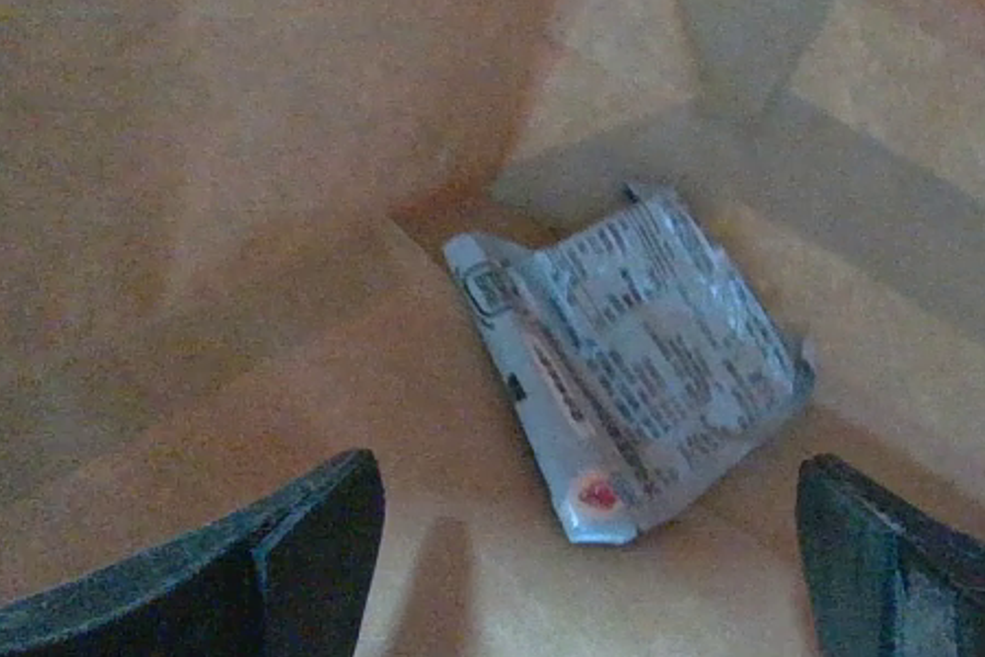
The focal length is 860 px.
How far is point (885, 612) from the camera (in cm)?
10.0
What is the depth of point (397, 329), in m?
0.207
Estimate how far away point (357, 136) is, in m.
0.193
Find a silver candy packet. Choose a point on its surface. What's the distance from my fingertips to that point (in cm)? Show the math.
Where the fingertips would meet: at (602, 463), depth ≈ 14.9 cm
Silver candy packet: at (631, 366), depth ≈ 22.4 cm
Forward = object depth − fingertip depth = 22.4 − 14.9 = 7.5 cm
Right of the fingertips ≈ 0.6 cm
Down from the fingertips ≈ -1.7 cm
Total distance = √(forward² + right² + down²) = √(7.5² + 0.6² + (-1.7)²) = 7.7 cm
